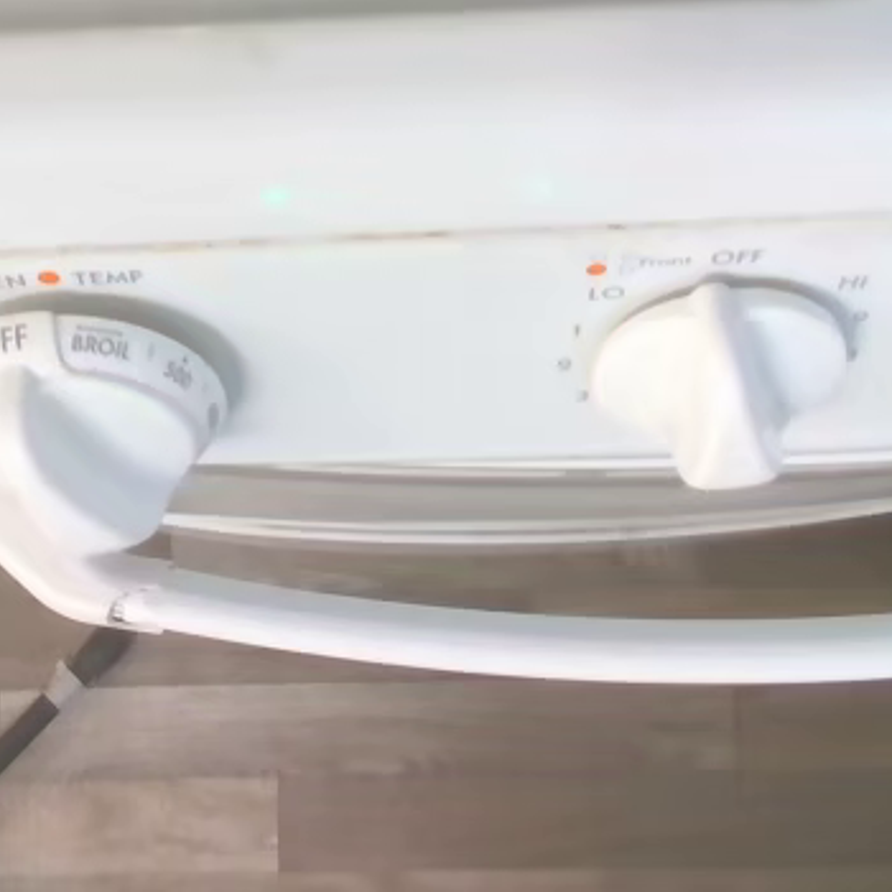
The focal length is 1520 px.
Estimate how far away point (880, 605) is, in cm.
116.4
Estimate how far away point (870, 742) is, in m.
1.128
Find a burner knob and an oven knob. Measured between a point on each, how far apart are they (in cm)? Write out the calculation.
Burner knob: at (722, 375), depth: about 28.6 cm
Oven knob: at (75, 409), depth: about 30.3 cm
Offset across the image: about 12.4 cm
Depth offset = 30.3 - 28.6 = 1.7 cm
Distance = sqrt(offset across the image^2 + depth offset^2) = sqrt(12.4^2 + 1.7^2) = 12.5 cm
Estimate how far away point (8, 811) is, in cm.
114.1
